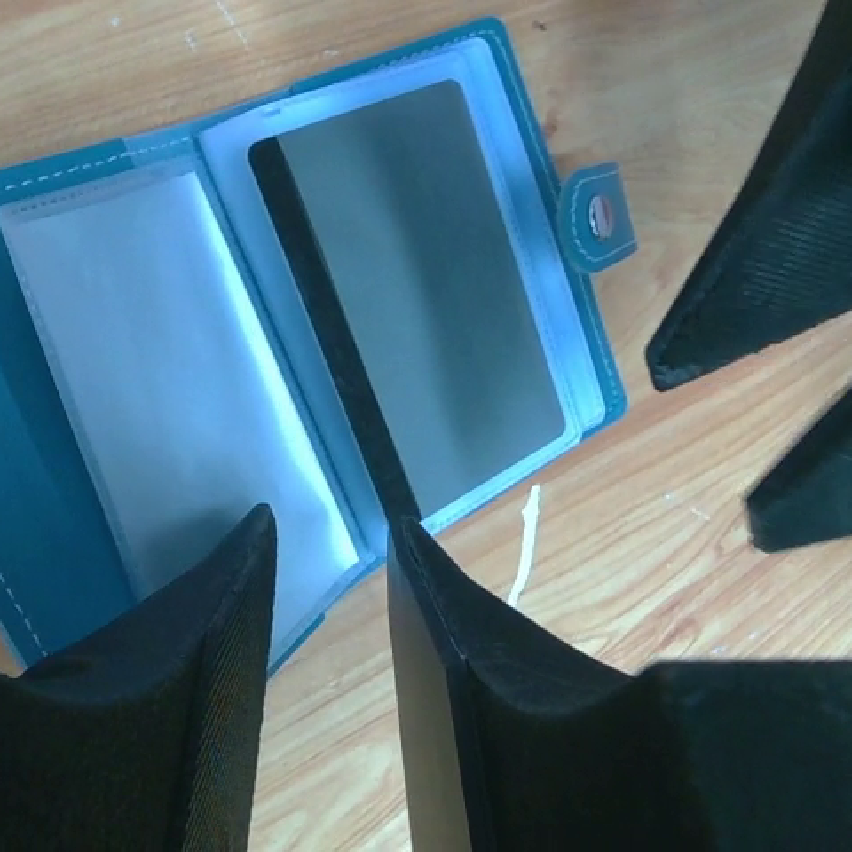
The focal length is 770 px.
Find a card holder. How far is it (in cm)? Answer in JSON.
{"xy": [130, 377], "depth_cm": 14.0}
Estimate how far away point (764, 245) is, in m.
0.14
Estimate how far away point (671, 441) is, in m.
0.22
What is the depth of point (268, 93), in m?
0.16
